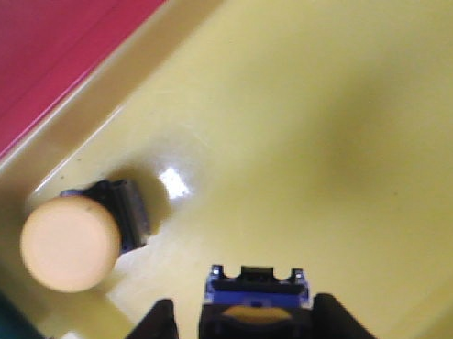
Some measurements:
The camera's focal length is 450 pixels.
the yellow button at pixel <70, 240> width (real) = 4 centimeters
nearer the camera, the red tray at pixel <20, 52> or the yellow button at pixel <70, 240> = The yellow button
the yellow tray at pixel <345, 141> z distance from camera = 25 centimeters
